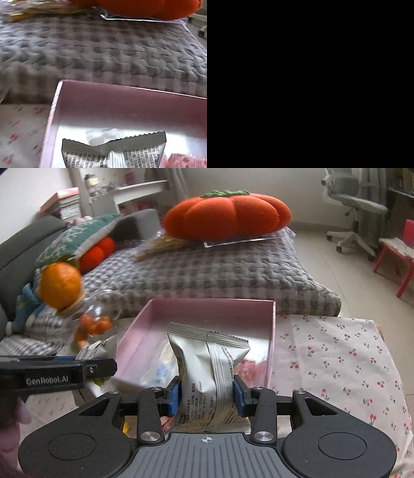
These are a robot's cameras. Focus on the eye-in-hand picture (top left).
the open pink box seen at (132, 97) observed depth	14.1 in
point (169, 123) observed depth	14.2 in
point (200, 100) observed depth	14.0 in
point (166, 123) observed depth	14.1 in
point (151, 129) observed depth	13.6 in
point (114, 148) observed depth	5.6 in
